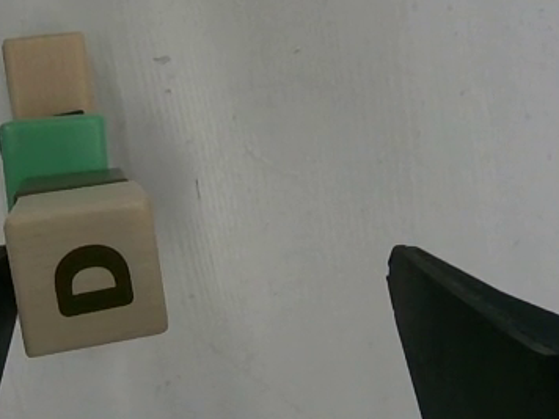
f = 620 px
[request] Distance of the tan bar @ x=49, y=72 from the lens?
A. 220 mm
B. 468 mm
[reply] A. 220 mm
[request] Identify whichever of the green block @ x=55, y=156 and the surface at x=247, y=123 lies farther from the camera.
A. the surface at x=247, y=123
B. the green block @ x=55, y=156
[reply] A. the surface at x=247, y=123
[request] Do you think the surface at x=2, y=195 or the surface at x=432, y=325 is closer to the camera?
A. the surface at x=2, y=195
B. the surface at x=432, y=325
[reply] B. the surface at x=432, y=325
